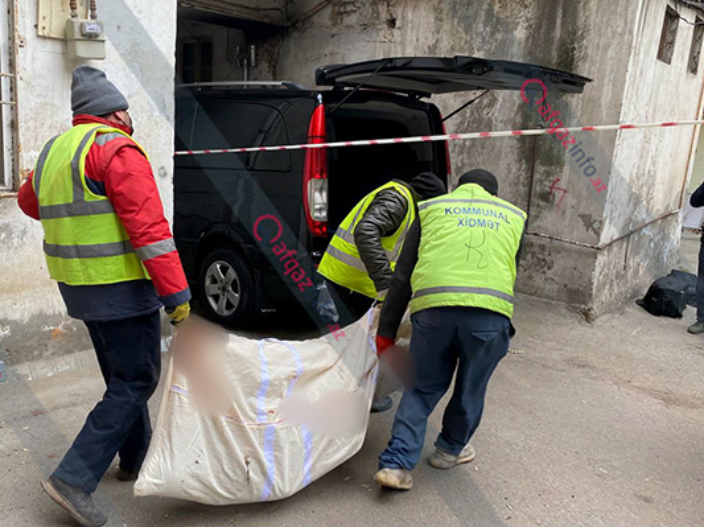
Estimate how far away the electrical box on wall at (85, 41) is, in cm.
391.2
